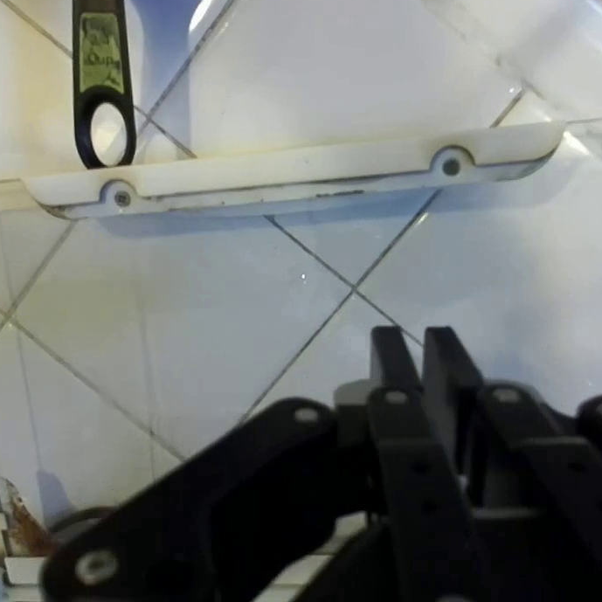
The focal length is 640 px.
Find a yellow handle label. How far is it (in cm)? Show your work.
Pixel: (99, 35)
Opposite edges: (101, 13), (101, 86)
Size in the image = 86 − 13 = 73 px
Actual size ≈ 2.4 cm
Depth = focal length × actual size / size in the image = 640 × 2.4 / 73 = 21.0 cm
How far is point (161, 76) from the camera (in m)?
0.259
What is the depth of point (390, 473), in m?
0.096
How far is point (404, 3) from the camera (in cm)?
24.2
